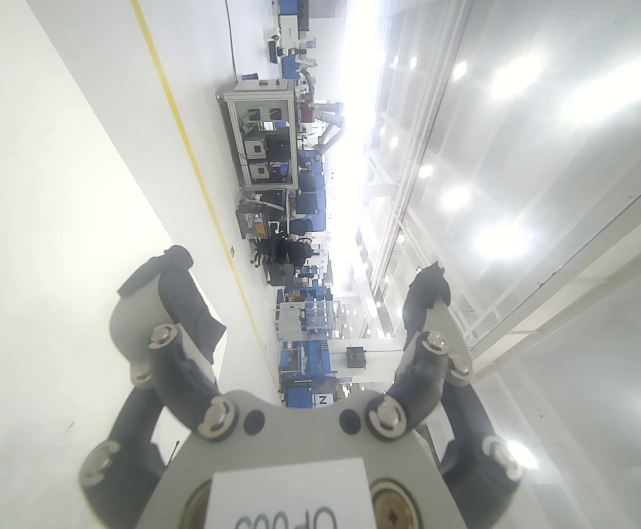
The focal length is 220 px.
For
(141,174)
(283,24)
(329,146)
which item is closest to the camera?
(141,174)

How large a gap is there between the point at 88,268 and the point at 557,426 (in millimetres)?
7058

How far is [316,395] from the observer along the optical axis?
21.310 feet

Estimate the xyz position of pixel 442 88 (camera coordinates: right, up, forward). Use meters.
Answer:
(3.296, 4.280, 5.489)

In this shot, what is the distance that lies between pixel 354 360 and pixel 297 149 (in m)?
6.293

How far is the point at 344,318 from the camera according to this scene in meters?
8.142

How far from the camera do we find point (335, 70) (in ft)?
19.503

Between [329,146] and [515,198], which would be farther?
[515,198]

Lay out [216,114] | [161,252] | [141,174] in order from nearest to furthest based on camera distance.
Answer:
[161,252]
[141,174]
[216,114]

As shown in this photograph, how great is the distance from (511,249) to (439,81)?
4.294 meters

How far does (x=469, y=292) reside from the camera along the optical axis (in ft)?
18.585

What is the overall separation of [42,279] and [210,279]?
2.141 meters

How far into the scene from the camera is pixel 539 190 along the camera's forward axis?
3.850 m

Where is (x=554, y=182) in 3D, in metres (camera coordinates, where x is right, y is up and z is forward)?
(4.013, 1.316, 3.646)

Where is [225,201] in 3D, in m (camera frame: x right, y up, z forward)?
(-1.032, 0.759, 2.769)

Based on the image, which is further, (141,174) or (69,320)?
(141,174)

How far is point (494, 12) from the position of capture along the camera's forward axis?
13.895 ft

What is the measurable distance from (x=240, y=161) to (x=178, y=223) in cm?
170.2

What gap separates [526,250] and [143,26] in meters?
6.025

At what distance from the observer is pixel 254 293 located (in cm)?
402.1

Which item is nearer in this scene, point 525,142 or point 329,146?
point 329,146

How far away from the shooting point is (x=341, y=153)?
21.560 feet

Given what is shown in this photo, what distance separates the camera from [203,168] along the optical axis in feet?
7.322
